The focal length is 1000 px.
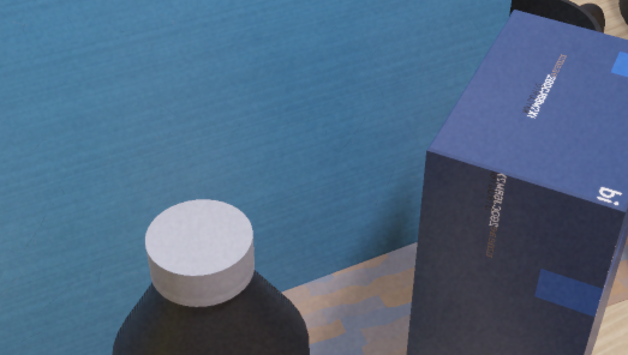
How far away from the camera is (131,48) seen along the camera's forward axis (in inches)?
14.27

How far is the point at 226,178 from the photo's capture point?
16.66 inches

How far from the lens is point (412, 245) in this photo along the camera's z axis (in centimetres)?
51.0

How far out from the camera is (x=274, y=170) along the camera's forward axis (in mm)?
433

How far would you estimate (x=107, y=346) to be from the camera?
0.46m

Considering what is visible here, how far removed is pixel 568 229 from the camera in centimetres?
30.7

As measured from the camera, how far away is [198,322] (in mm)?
289

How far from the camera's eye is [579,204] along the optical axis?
0.979ft
